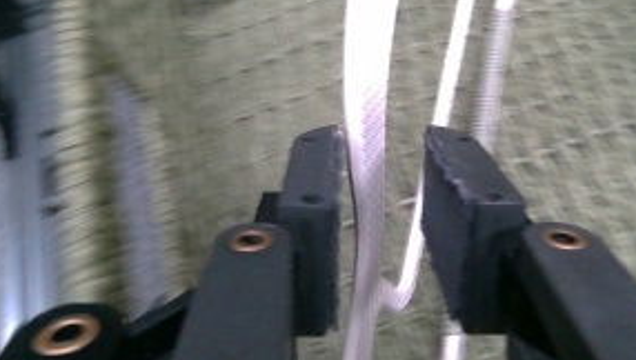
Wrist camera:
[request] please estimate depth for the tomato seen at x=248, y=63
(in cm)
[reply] I don't see any tomato in this image.
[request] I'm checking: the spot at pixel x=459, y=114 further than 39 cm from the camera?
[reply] no
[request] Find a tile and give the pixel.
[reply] I can't find the tile in this picture.
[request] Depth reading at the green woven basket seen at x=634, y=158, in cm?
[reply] Estimated at 19.4 cm.
